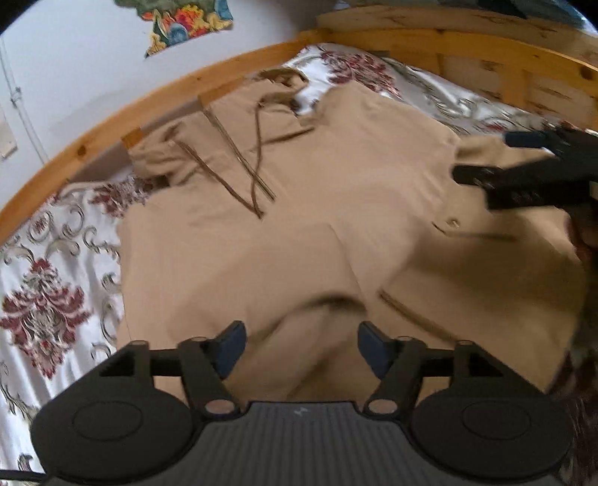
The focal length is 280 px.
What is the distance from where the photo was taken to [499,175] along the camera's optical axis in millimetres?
130

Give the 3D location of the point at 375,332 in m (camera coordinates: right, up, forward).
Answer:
(0.031, -0.031, 0.113)

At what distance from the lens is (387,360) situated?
93 mm

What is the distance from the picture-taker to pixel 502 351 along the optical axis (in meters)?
0.144

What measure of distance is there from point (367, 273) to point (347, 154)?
0.621ft

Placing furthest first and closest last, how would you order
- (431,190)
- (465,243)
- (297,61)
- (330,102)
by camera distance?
(297,61) > (330,102) > (431,190) > (465,243)

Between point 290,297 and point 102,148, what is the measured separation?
493 mm

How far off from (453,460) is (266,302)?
0.205 m

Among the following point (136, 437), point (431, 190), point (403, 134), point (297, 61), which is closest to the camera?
point (136, 437)

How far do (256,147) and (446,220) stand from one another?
26.0 centimetres

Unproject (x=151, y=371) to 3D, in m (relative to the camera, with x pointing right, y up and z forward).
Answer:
(-0.047, -0.035, 0.073)

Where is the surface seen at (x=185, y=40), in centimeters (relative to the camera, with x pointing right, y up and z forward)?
(-26.5, 50.0, 44.2)

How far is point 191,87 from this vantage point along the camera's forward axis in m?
0.462

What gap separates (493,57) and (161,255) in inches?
25.04

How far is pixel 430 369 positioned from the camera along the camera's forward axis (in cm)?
7.7

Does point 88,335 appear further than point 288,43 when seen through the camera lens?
No

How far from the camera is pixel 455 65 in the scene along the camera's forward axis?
38.1 cm

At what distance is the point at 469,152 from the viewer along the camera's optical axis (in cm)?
26.6

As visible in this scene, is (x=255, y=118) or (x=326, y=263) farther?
(x=255, y=118)

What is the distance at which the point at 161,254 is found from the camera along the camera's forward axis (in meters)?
0.310

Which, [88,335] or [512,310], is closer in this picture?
[512,310]

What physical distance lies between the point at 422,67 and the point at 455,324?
1.724 feet

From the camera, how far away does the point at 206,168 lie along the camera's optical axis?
349mm
